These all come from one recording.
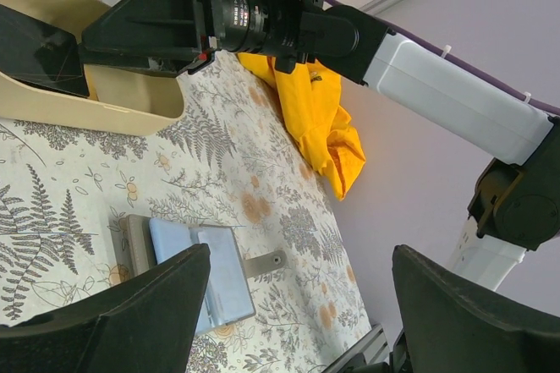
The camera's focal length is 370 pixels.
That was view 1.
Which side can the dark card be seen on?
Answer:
left
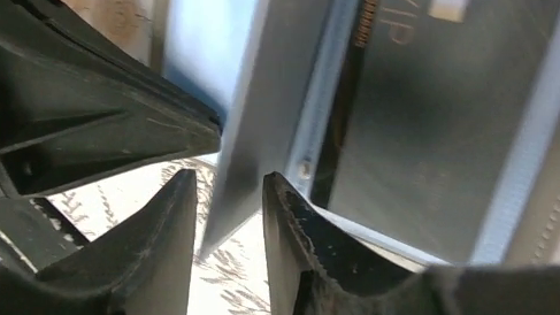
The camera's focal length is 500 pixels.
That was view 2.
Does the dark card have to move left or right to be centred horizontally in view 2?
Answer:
left
